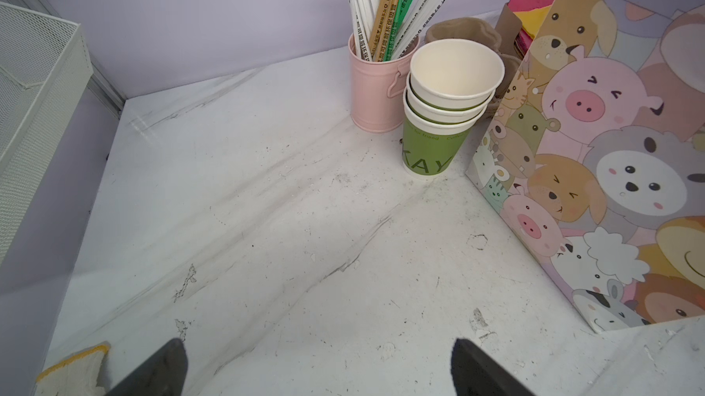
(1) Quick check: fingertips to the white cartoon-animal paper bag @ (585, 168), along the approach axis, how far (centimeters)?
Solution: 14 cm
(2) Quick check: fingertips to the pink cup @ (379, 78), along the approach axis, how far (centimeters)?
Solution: 32 cm
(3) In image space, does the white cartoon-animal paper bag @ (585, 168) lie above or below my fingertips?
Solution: above
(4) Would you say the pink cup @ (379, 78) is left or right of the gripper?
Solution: right
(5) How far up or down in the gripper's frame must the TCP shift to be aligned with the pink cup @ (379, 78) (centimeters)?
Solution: 7 cm up
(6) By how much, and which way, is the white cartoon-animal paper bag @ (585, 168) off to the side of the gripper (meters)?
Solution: 0.22 m right
